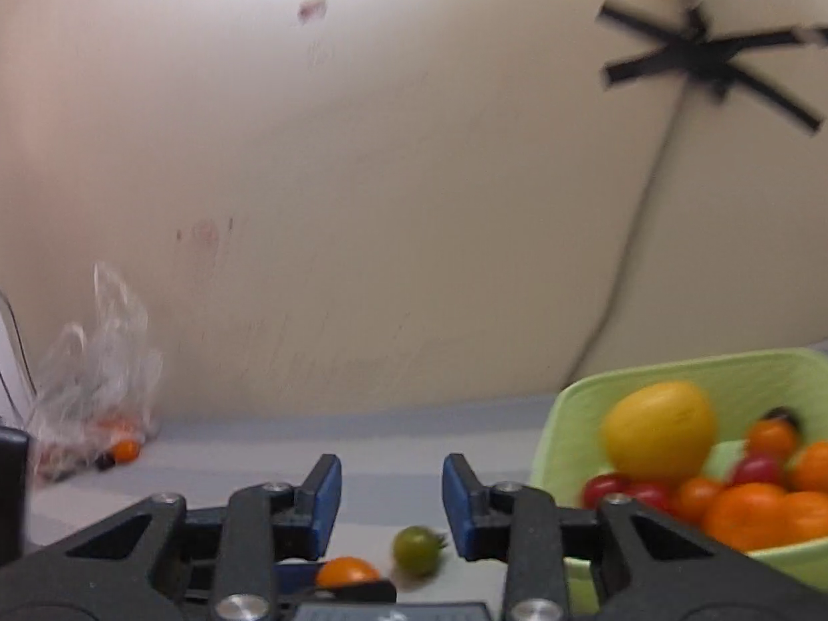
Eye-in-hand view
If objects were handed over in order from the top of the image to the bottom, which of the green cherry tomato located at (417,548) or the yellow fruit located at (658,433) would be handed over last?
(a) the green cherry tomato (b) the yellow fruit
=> (a)
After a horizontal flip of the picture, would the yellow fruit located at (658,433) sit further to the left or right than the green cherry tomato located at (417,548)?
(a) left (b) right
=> (a)
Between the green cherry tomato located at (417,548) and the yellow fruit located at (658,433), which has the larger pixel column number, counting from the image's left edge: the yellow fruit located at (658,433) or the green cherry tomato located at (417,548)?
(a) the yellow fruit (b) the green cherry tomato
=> (a)
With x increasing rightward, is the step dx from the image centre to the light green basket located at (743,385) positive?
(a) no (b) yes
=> (b)
